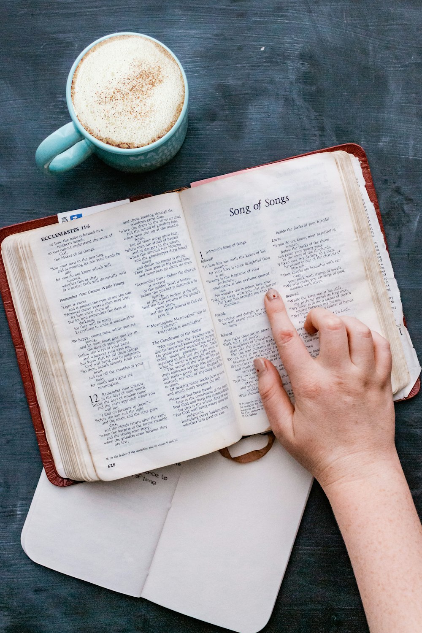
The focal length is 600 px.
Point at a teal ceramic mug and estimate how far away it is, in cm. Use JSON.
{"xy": [116, 157], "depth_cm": 44.4}
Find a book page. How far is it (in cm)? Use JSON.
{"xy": [135, 335], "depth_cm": 49.6}
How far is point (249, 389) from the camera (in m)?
0.502
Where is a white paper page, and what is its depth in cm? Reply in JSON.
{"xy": [101, 527], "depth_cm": 51.7}
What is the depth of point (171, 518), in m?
0.518
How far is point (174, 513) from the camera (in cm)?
51.7
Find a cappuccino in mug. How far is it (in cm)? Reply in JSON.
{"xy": [128, 91], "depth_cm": 42.7}
